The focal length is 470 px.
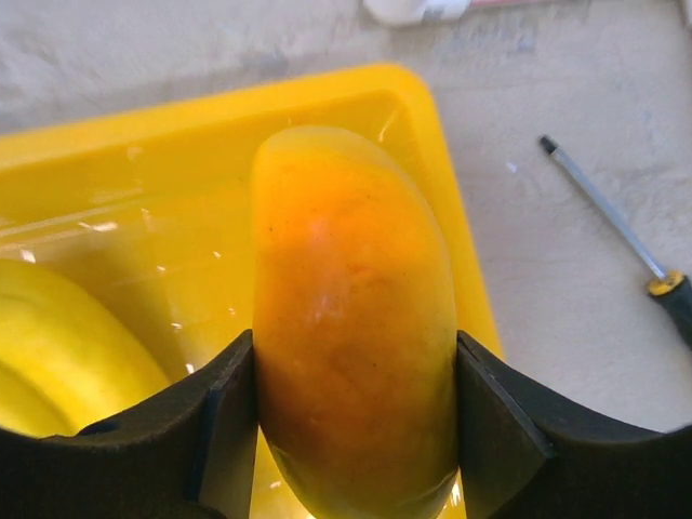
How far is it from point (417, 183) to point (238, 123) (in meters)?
0.070

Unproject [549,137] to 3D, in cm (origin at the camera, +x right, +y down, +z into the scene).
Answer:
(11.0, -6.6, 25.0)

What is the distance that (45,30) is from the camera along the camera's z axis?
0.719 ft

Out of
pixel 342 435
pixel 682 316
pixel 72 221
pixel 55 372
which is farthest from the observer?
pixel 682 316

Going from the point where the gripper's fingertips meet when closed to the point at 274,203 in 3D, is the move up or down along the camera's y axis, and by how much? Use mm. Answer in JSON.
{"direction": "up", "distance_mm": 42}

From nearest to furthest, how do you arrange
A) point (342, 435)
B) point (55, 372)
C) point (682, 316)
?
point (342, 435) < point (55, 372) < point (682, 316)

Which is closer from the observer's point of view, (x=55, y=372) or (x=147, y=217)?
(x=55, y=372)

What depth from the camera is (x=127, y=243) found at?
21.2cm

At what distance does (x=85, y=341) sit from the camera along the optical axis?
0.580ft

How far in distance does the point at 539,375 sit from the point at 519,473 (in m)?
0.170

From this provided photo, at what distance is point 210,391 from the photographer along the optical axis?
9.8 centimetres

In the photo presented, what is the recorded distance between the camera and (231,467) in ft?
0.359

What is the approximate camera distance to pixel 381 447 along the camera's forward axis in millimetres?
111

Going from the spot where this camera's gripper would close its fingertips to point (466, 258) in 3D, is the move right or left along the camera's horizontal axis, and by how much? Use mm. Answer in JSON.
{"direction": "right", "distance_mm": 40}

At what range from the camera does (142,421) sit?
3.24 inches

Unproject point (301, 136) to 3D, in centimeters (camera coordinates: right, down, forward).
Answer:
(-1.2, -3.4, 13.1)

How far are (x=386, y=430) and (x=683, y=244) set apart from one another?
0.780 ft

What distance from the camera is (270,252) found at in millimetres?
118

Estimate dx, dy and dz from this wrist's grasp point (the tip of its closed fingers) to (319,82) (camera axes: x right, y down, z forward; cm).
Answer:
(-1.4, -9.2, 2.4)

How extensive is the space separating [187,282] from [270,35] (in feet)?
0.418

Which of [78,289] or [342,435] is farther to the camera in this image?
[78,289]

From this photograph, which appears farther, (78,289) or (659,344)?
(659,344)

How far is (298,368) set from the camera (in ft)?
0.370

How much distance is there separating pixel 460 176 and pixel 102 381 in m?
0.185

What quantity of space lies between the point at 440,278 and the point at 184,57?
179 mm

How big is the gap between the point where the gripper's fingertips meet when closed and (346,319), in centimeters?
4.1

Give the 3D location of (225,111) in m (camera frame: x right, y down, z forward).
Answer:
(-0.042, -0.051, 0.166)
